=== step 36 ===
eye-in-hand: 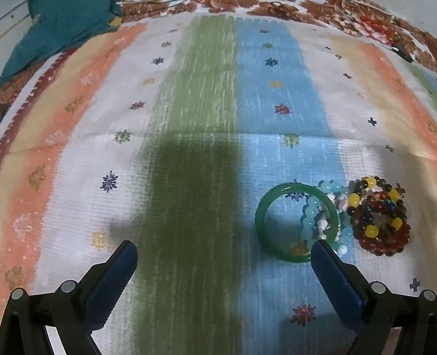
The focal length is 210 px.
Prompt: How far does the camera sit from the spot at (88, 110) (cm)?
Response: 25.9 cm

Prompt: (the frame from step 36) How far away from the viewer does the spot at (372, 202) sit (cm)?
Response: 17.3 cm

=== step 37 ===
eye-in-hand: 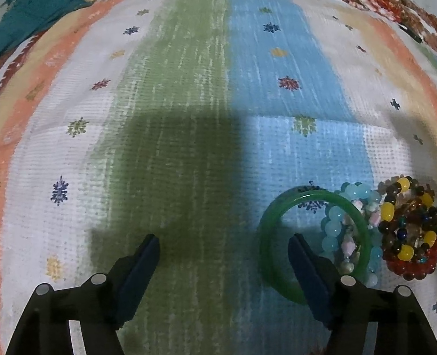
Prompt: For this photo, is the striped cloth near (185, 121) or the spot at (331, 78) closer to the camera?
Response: the striped cloth near (185, 121)

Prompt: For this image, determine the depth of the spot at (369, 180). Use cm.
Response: 13.9 cm

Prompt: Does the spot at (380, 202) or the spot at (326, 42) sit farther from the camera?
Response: the spot at (326, 42)

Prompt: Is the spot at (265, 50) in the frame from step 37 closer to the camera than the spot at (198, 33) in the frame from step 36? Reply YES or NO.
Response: YES

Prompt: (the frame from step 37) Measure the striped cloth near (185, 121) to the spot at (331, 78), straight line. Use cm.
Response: 15.8 cm

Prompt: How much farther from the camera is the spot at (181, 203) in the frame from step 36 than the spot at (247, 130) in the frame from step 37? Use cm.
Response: 3.4 cm

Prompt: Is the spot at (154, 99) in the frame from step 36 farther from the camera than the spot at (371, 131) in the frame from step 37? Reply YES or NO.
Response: YES

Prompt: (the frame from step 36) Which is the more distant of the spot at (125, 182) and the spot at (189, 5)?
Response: the spot at (189, 5)

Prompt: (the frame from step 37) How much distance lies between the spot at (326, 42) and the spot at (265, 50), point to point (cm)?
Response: 10.5 cm

